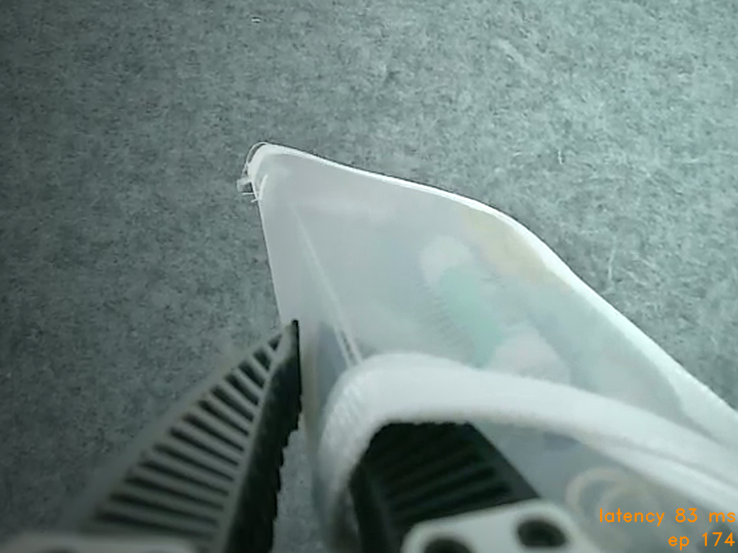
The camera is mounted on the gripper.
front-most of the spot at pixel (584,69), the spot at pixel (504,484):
the spot at pixel (504,484)
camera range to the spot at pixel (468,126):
0.304 m
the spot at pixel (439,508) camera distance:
0.089 m
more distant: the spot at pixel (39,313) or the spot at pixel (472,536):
the spot at pixel (39,313)
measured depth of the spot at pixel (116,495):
0.088 m
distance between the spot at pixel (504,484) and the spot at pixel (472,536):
0.018 m
